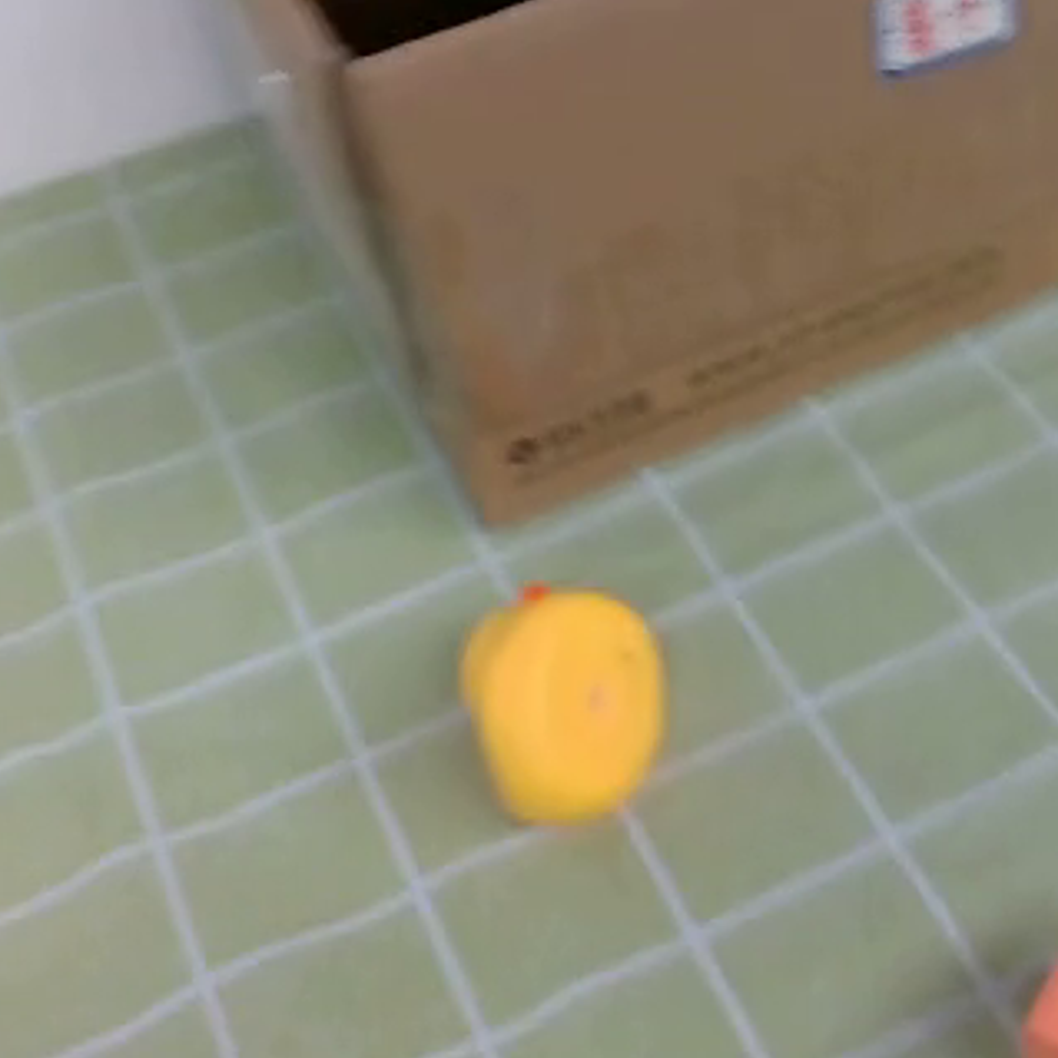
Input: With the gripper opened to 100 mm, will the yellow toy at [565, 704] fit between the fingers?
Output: Yep.
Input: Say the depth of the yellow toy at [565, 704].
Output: ~43.5 cm.
